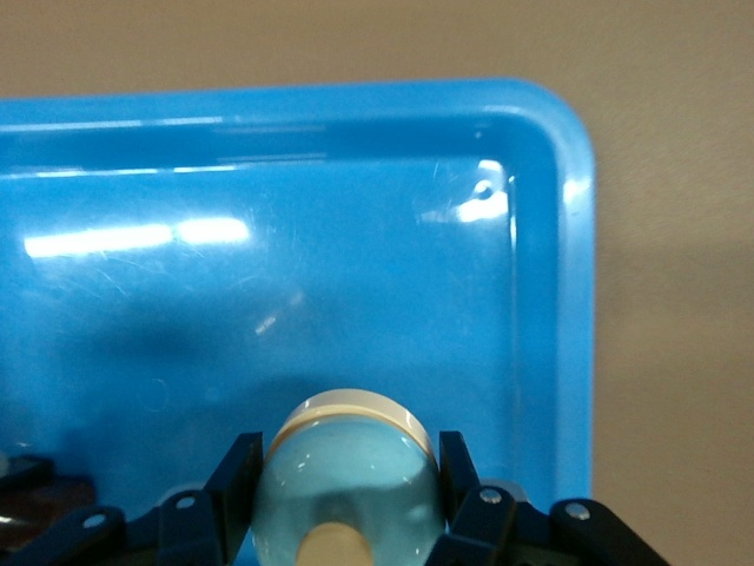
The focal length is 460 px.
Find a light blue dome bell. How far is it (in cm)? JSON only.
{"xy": [351, 476], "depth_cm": 12.7}
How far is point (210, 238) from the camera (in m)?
0.21
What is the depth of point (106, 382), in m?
0.22
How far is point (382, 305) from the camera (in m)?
0.21
